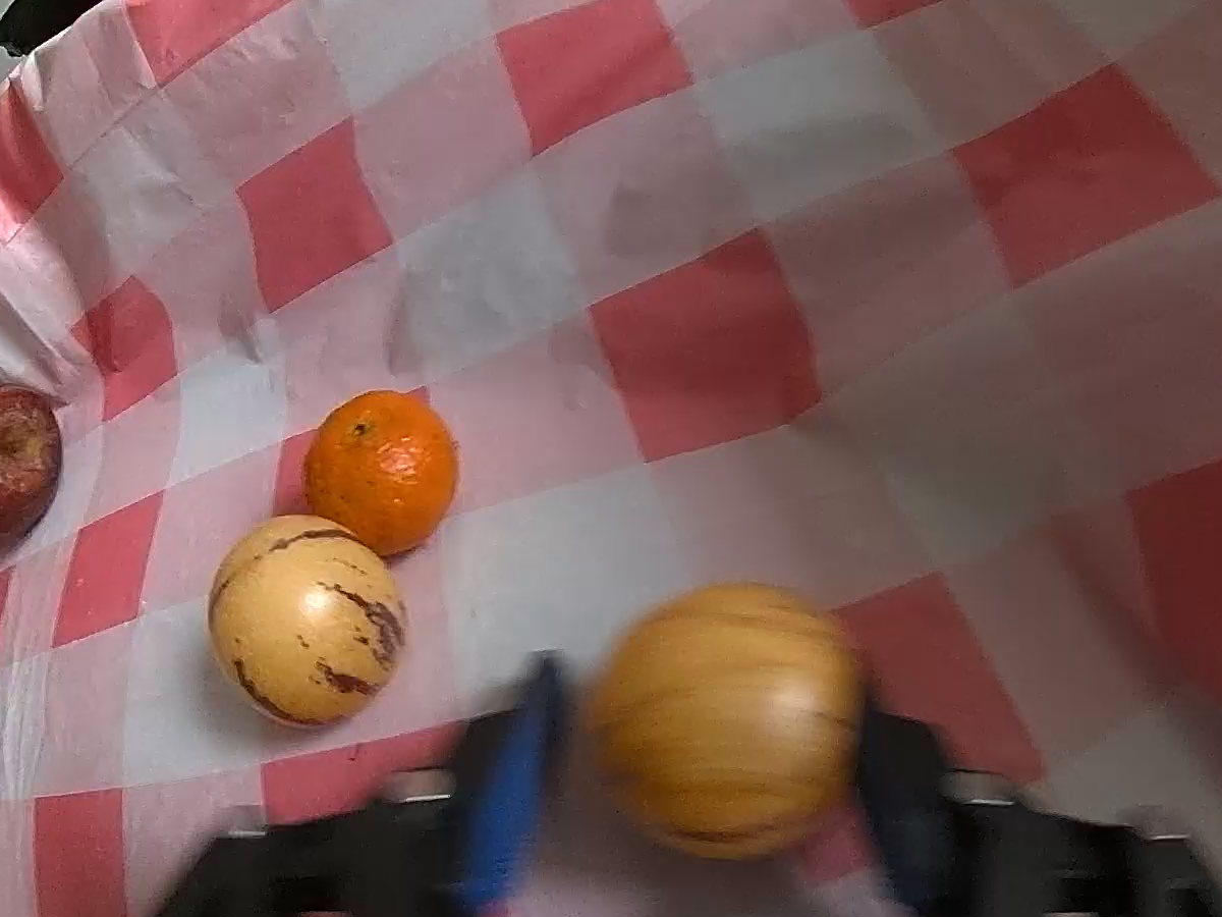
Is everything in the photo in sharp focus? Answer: No, the gripper and the fruit it holds are blurry.
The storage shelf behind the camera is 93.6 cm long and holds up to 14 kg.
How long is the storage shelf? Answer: The storage shelf is 93.6 cm long.
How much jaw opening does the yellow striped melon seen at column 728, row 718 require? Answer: Just about 4.3 centimetres.
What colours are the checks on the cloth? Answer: The cloth is checked in red, pale pink and greyish white.
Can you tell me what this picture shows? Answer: A gripper holds a yellow striped fruit above a checked cloth, with an orange, another striped yellow fruit and part of a red fruit nearby.
